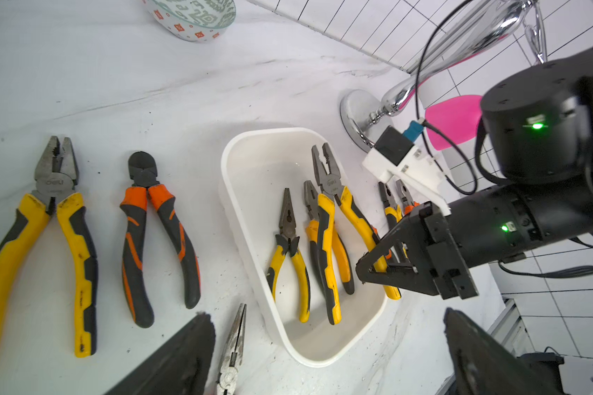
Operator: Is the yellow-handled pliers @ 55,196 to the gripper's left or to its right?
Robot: left
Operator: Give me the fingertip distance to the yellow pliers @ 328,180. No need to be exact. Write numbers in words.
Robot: eighteen centimetres
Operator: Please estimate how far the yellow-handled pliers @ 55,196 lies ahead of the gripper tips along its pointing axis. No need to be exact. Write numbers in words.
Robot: eleven centimetres
